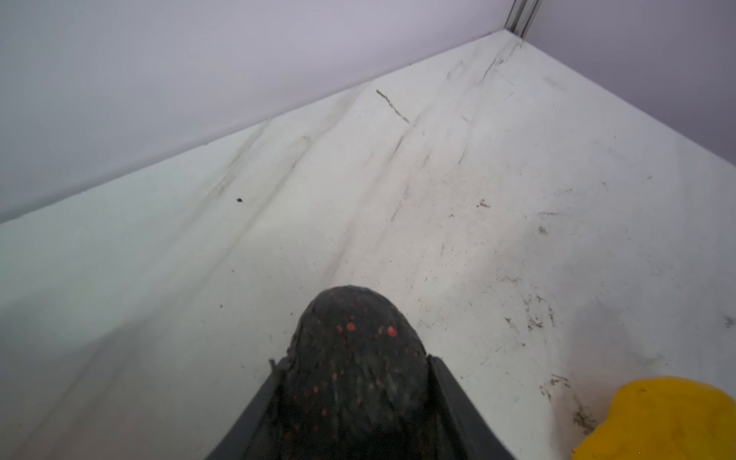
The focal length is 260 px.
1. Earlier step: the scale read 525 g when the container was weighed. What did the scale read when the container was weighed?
The scale read 525 g.
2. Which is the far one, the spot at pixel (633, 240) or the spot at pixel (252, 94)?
The spot at pixel (252, 94)
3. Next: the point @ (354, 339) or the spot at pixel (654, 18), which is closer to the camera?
The point @ (354, 339)
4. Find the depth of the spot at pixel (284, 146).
Approx. 11.4 inches
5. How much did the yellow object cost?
I can't tell its price from the photo.
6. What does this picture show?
A dark, rounded object with small red spots sits between the gripper's fingers above a scuffed white surface, with part of a yellow object at the lower right.
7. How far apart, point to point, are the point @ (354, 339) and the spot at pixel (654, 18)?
Approx. 22.5 inches
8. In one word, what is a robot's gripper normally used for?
Grasping
